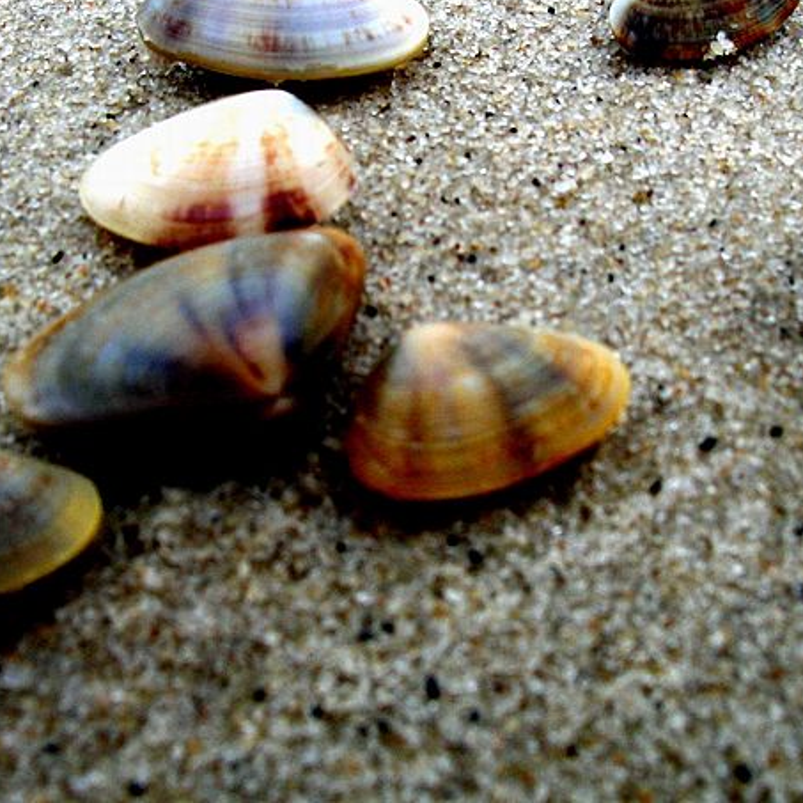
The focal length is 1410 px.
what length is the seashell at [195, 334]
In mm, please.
about 20 mm
